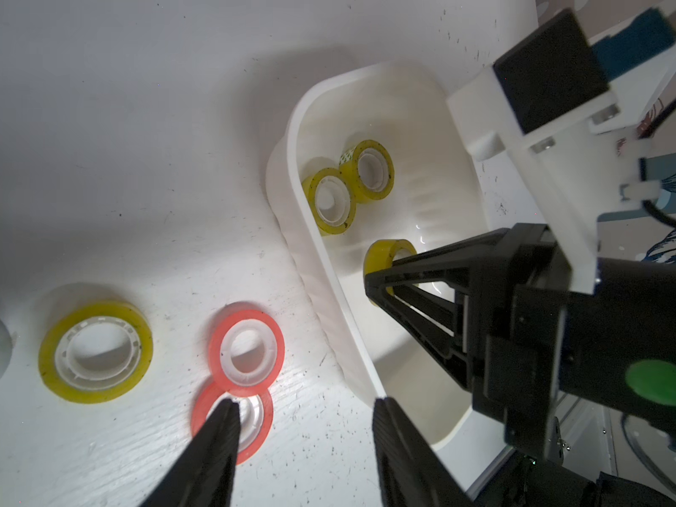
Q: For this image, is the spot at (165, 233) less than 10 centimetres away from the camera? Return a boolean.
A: False
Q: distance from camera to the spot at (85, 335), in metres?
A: Roughly 0.143 metres
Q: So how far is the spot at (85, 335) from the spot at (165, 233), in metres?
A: Roughly 0.067 metres
